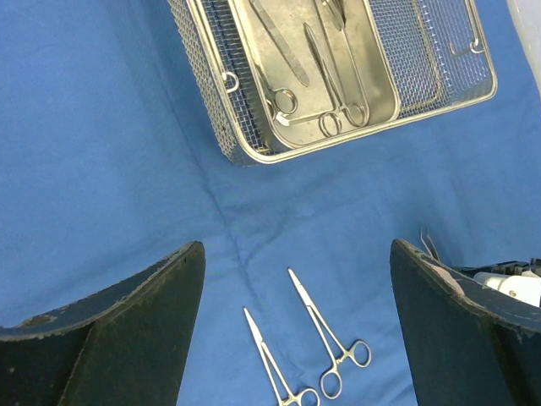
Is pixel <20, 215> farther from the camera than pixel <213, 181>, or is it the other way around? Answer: pixel <213, 181>
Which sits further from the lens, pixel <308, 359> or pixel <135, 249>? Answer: pixel <308, 359>
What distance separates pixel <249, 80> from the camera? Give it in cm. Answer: ~30.9 cm
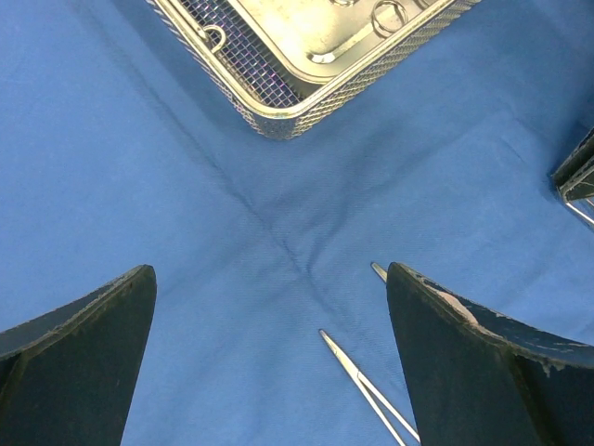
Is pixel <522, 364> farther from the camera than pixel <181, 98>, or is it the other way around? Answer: pixel <181, 98>
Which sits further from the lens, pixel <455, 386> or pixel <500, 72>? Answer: pixel <500, 72>
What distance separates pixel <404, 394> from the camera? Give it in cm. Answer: ~26.9 cm
